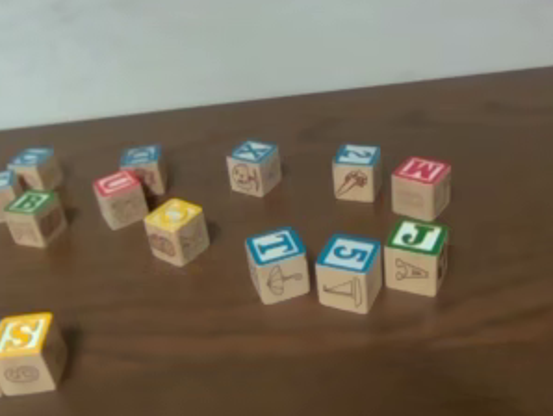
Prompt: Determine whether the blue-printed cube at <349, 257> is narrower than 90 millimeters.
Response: yep

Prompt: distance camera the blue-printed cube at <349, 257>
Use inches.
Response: 13.3 inches

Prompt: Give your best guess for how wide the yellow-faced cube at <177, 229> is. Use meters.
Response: 0.040 meters

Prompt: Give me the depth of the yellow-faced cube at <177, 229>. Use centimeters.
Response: 38.6 centimeters

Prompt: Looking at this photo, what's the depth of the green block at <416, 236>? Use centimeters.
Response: 34.3 centimeters

